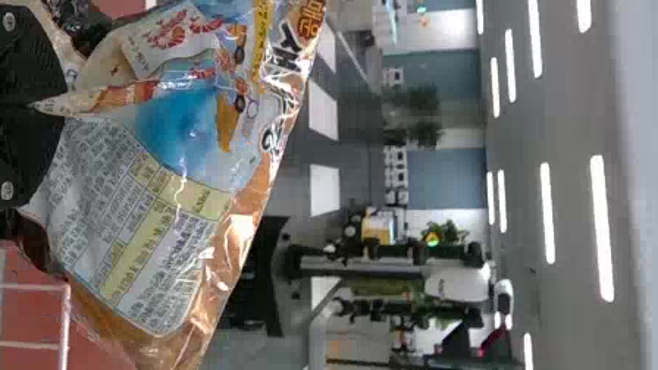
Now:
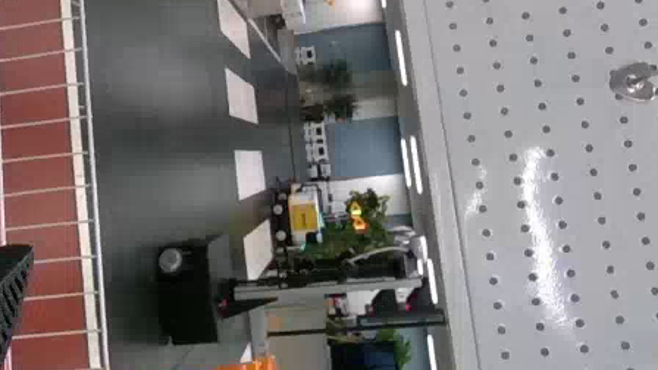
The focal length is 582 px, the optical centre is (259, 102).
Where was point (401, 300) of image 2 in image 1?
[475, 344]
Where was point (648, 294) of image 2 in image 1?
out of view
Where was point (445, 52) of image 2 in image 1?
out of view
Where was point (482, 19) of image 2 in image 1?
out of view
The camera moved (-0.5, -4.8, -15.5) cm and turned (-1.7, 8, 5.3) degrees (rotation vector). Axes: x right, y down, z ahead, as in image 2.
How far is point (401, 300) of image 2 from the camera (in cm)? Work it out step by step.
In image 1: (475, 344)
Lens distortion: small
Without the rotation = (475, 344) rotated by (1.7, -8, -5.3) degrees = (404, 298)
Parallax in x = 404 - 401 = 3 px, too small to triangulate
Depth ≈ 570.6 cm
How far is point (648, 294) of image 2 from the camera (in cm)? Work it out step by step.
In image 1: out of view, so can't triangulate
Depth ≈ 35.1 cm
